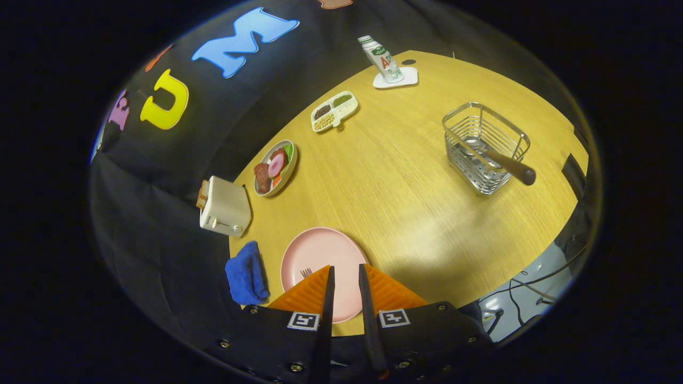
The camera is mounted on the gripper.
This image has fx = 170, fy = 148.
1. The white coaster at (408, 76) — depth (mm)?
About 365 millimeters.
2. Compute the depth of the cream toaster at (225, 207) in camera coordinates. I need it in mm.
That's 419 millimeters.
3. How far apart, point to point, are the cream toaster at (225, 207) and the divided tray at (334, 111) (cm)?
Roughly 45.6 centimeters in a straight line.
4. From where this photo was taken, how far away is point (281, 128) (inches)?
25.9 inches or so.
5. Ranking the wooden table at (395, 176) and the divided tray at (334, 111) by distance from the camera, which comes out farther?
The divided tray is further away.
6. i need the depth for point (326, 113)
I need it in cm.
Roughly 47.7 centimeters.
